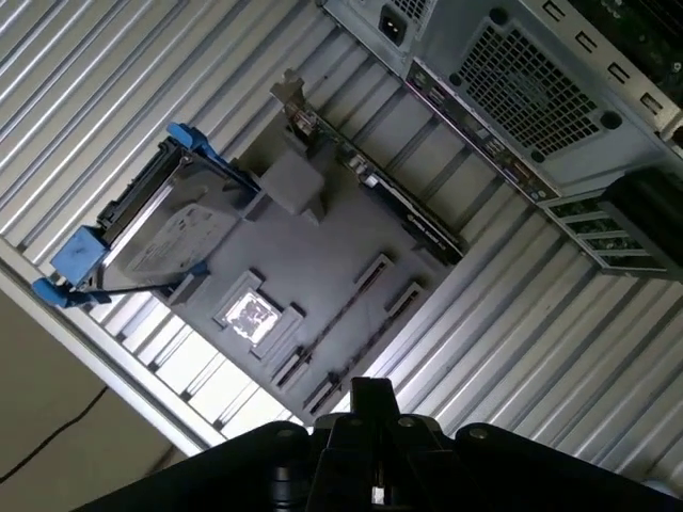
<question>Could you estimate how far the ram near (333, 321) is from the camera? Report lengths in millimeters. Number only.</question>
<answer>366</answer>
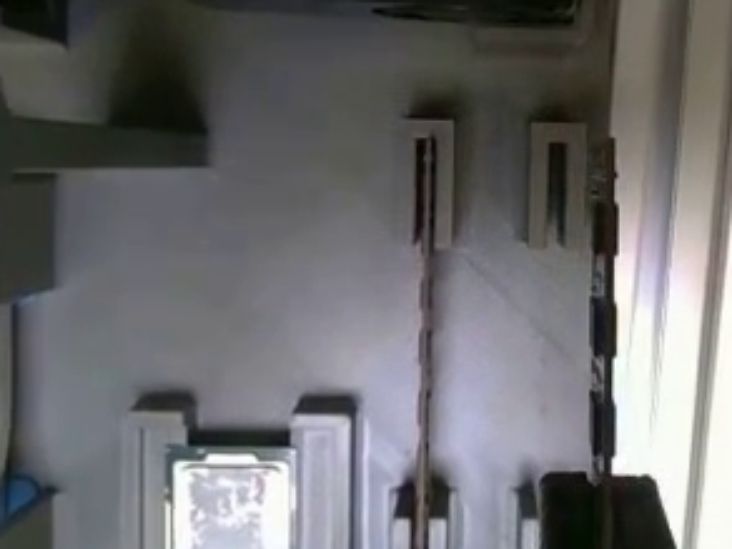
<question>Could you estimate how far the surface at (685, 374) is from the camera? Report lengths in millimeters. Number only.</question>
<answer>292</answer>
